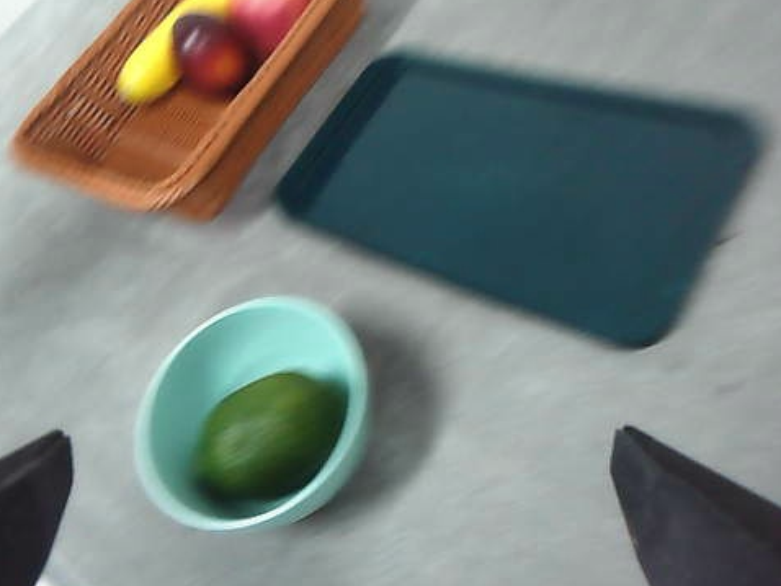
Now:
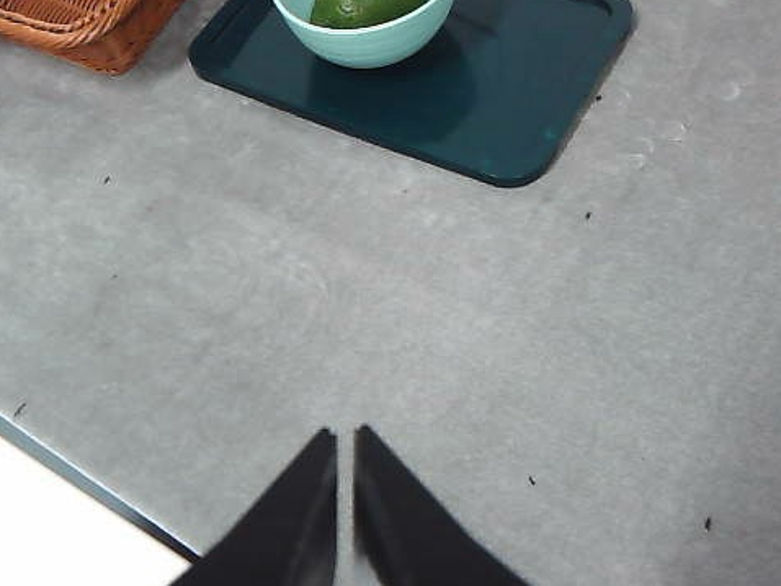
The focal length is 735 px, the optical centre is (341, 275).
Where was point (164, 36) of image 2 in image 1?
[251, 178]
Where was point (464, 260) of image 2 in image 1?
[577, 442]
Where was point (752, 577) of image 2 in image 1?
out of view
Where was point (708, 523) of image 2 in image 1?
out of view
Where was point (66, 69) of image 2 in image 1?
[157, 218]
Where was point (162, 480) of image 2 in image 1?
out of view
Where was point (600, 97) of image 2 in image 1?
[729, 237]
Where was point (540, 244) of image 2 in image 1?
[667, 424]
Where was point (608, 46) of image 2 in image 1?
[737, 176]
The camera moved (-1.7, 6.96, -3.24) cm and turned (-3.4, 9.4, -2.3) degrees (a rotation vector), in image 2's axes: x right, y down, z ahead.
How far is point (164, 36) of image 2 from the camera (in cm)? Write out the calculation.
In image 1: (251, 178)
Lens distortion: small
With the camera's turn undone = (251, 178) rotated by (3.4, -9.4, 2.3) degrees = (128, 123)
Disparity in y = 123 - 36 = 87 px
Pixels from centre = 123 - 275 = -152 px
Depth = (focal length * move down - pixels from centre * move ahead) / disparity = (735 * 6.96 - (-152) * (-3.24)) / 87 = (5115.6 - 492.48) / 87 = 4623.12 / 87 = 53.1 cm
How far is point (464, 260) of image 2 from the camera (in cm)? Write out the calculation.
In image 1: (577, 442)
Lens distortion: small
With the camera's turn undone = (577, 442) rotated by (3.4, -9.4, 2.3) degrees = (442, 398)
Disparity in y = 398 - 260 = 138 px
Pixels from centre = 398 - 275 = 123 px
Depth = (focal length * move down - pixels from centre * move ahead) / disparity = (735 * 6.96 - 123 * (-3.24)) / 138 = (5115.6 - (-398.52)) / 138 = 5514.12 / 138 = 40.0 cm
